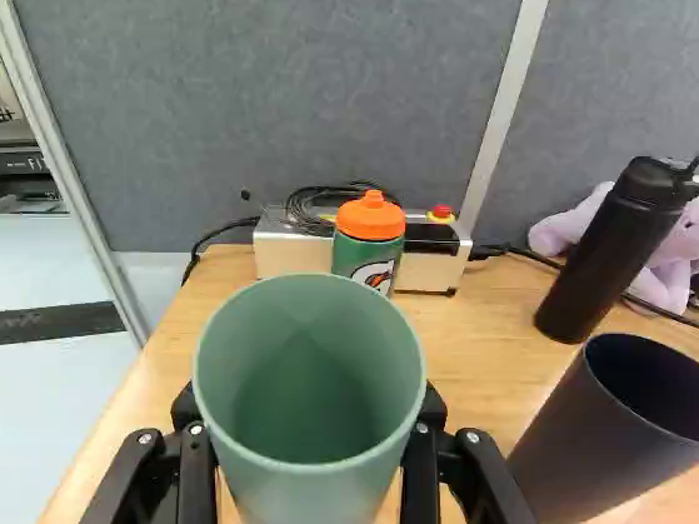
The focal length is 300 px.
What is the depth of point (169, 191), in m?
0.644
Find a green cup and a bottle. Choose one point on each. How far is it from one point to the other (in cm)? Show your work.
Green cup: at (309, 367), depth ~ 15.3 cm
Bottle: at (648, 198), depth ~ 30.9 cm
Difference across the image ~ 39.0 cm
Depth difference = 30.9 - 15.3 = 15.6 cm
Straight-line distance = sqrt(difference across the image**2 + depth difference**2) = sqrt(39.0**2 + 15.6**2) = 42.0 cm
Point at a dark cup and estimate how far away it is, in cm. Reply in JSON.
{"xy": [615, 430], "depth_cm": 17.3}
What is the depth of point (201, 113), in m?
0.556
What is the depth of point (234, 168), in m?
0.616
